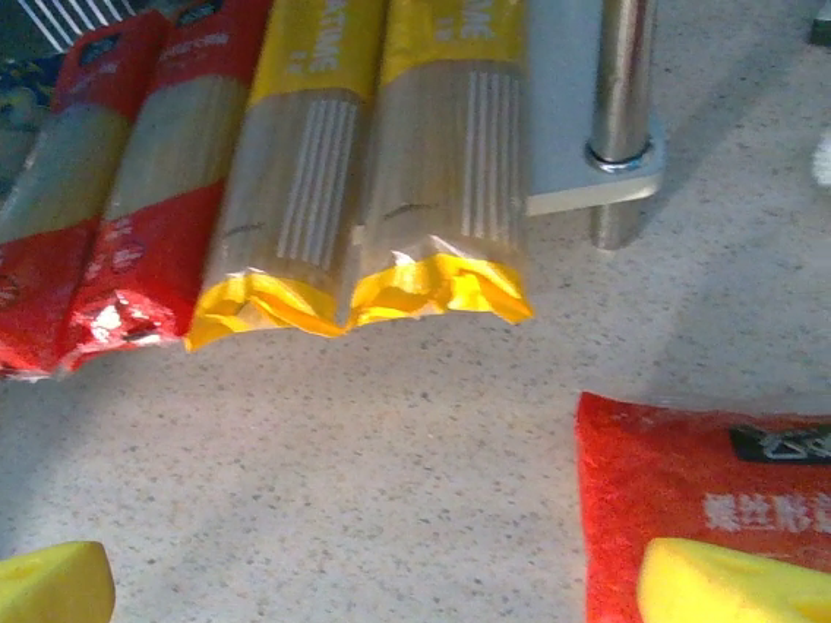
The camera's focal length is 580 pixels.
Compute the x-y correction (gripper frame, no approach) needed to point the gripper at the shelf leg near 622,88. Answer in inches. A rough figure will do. The in-plane displacement from the gripper axis to the shelf leg near 622,88 amounts to 4 inches to the right and 3 inches up.
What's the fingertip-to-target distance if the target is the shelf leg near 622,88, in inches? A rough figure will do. Measured at the fingertips, my distance to the shelf leg near 622,88 is 9 inches.
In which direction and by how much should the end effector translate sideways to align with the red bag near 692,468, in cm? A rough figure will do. The side offset from the fingertips to the red bag near 692,468 works out to 13 centimetres to the right.
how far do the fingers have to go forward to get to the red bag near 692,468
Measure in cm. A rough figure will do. Looking down the gripper's axis, the fingertips are behind the red bag near 692,468 by 11 centimetres.
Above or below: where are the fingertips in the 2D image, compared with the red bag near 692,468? In the 2D image, the fingertips are below the red bag near 692,468.
